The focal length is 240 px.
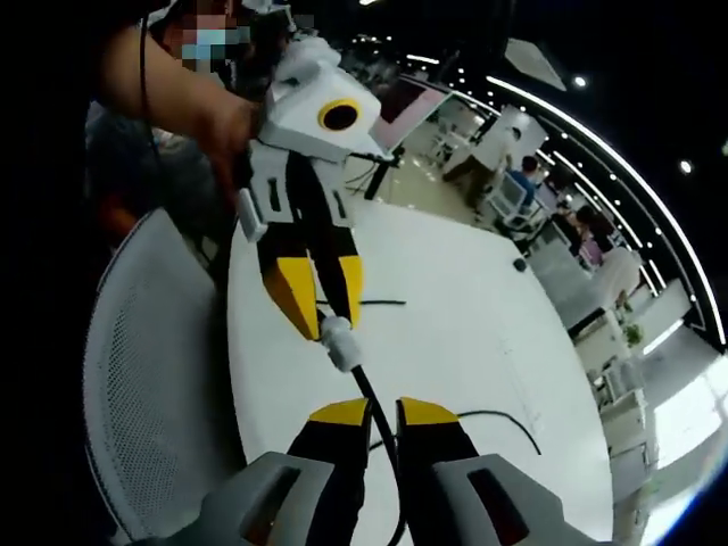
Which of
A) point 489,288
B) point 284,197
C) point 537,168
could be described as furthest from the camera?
point 537,168

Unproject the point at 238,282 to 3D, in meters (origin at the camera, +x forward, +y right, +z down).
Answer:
(0.345, -0.220, 0.000)

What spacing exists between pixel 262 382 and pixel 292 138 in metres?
0.290

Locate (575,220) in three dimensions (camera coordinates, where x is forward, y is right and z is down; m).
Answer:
(1.645, 1.909, -0.596)

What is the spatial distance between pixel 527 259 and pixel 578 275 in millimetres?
306

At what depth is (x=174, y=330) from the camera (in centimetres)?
21.1

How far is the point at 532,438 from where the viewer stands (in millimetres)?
401

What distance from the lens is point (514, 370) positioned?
519 mm

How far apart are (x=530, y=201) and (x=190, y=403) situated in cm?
324.3

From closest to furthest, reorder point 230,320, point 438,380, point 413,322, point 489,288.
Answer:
point 230,320, point 438,380, point 413,322, point 489,288

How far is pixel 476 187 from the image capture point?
324.6cm

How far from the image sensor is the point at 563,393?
56.3 cm

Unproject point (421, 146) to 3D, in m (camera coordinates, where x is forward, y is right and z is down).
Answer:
(4.336, 0.964, -2.818)

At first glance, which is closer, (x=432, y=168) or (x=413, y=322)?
(x=413, y=322)

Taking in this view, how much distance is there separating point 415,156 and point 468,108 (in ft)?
6.872

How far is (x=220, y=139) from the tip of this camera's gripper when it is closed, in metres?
0.209

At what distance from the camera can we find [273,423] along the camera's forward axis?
25.1cm

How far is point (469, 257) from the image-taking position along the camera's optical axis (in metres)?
0.747

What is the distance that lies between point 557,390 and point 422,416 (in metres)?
0.803

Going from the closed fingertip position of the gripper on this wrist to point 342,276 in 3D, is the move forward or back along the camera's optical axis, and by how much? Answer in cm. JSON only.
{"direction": "forward", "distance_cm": 2.0}

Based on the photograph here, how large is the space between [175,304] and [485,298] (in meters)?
0.708

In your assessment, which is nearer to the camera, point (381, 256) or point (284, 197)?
point (284, 197)

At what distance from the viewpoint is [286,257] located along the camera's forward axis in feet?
0.390

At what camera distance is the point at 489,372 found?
47.6 cm

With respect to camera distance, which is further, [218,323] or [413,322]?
[413,322]

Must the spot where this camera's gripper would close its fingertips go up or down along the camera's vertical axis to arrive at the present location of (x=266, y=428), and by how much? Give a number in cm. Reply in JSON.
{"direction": "down", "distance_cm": 12.4}

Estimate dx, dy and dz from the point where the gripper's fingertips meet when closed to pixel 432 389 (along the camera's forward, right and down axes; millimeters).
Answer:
(265, 99, 129)
